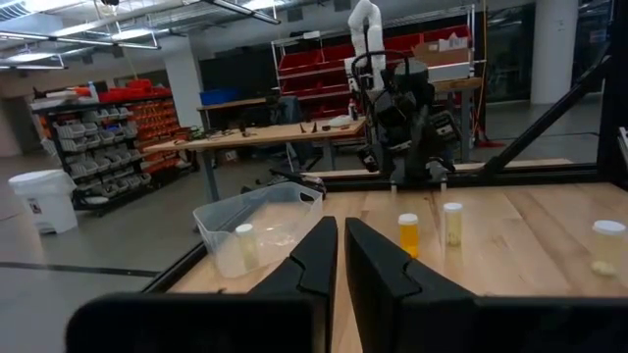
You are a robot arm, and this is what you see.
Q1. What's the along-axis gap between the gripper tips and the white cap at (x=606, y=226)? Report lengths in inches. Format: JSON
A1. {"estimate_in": 9.0}

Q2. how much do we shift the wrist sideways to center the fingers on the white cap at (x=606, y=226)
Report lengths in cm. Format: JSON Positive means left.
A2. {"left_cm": -32.5}

